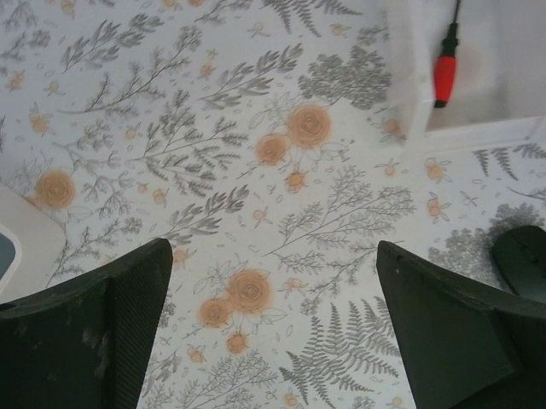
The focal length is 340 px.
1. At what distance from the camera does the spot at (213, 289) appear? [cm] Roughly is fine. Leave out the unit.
34
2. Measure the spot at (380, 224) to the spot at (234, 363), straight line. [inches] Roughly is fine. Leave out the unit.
8
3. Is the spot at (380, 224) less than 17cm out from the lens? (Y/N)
N
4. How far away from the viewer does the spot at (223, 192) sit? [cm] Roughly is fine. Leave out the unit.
33
